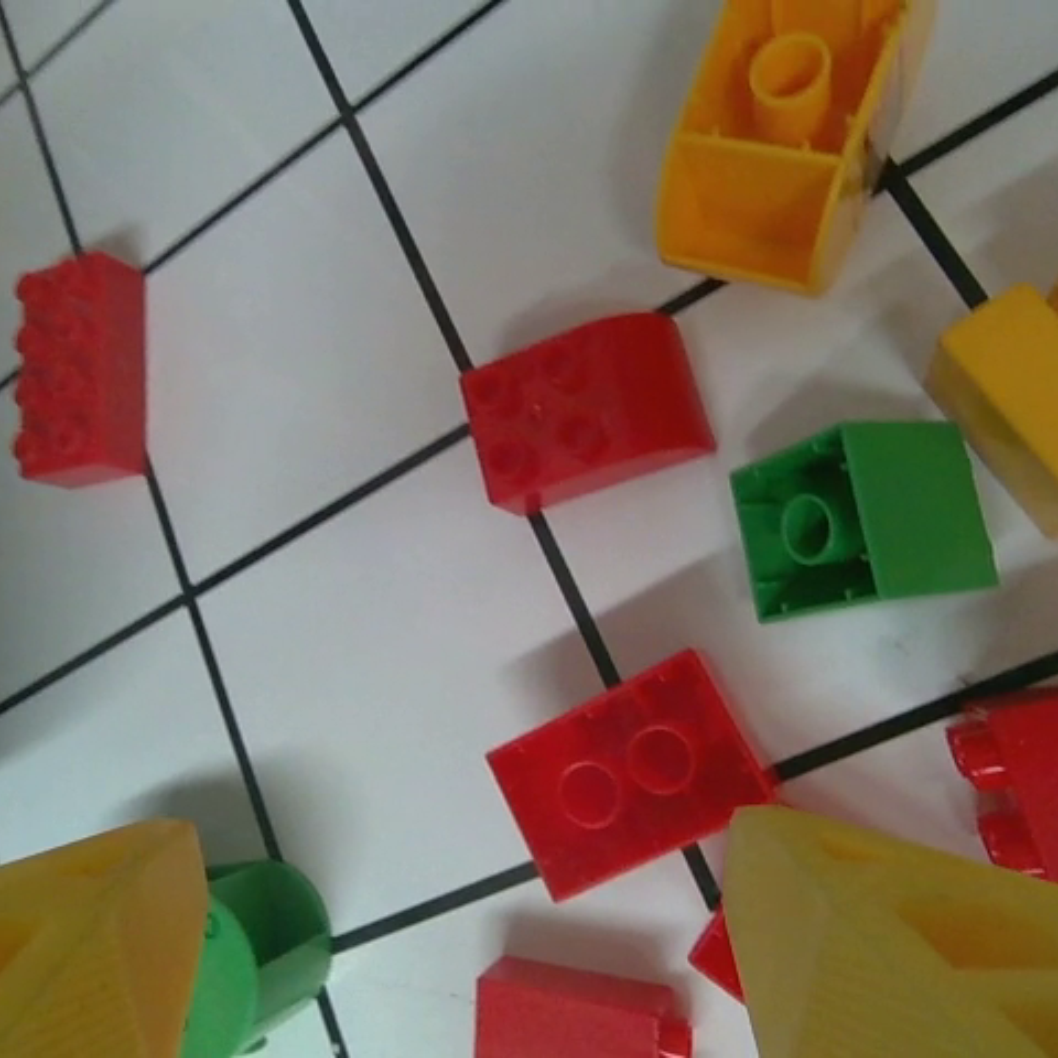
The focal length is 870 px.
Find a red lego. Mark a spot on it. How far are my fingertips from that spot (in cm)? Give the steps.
Where the fingertips would meet: at (459, 859), depth ≈ 9.3 cm
Red lego: at (589, 408), depth ≈ 18.3 cm
Ahead = object depth - fingertip depth = 18.3 - 9.3 = 9.0 cm
Right of the fingertips ≈ 2.9 cm
Down from the fingertips ≈ -6.2 cm
Total distance = √(ahead² + right² + down²) = √(9.0² + 2.9² + (-6.2)²) = 11.3 cm
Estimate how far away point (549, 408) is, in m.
0.19
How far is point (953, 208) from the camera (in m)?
0.17
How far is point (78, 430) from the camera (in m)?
0.24
